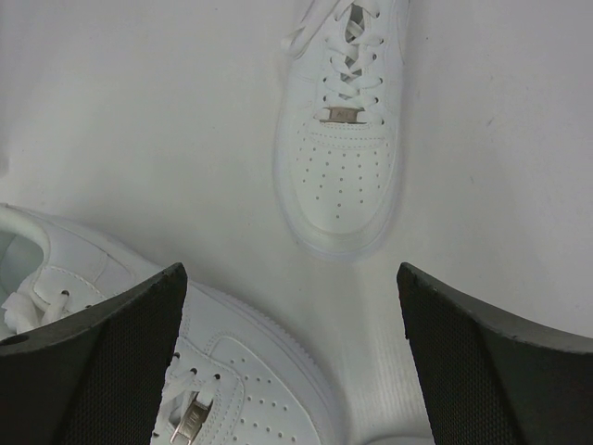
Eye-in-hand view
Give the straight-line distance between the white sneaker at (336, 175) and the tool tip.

It measures 0.106m.

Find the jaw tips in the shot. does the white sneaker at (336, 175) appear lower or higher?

In the shot, the white sneaker at (336, 175) appears higher than the jaw tips.

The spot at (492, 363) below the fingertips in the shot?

Yes.

